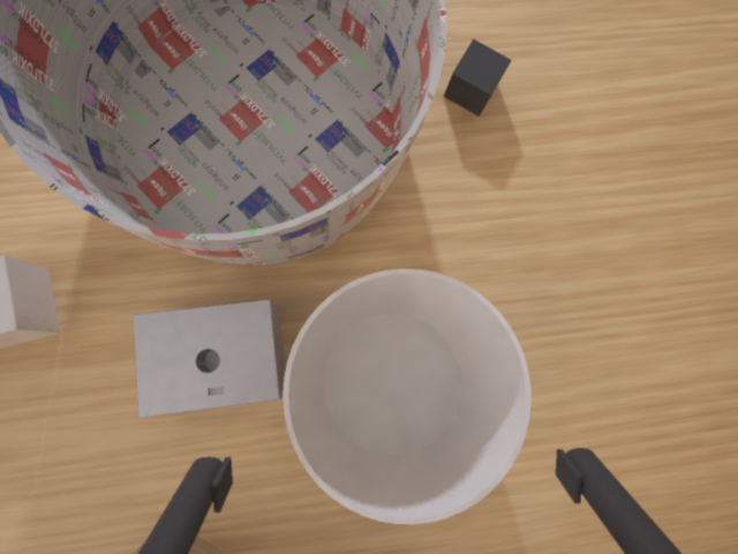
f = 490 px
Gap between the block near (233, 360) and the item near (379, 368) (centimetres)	1
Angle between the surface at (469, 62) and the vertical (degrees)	90
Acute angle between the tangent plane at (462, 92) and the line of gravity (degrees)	0
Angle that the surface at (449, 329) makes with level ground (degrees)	72
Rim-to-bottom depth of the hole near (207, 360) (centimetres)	2
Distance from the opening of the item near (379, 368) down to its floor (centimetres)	8
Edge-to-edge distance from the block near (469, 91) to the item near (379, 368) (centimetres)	14
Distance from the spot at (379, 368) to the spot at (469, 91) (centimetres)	20
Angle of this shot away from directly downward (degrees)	9
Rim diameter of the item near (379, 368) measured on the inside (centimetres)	12
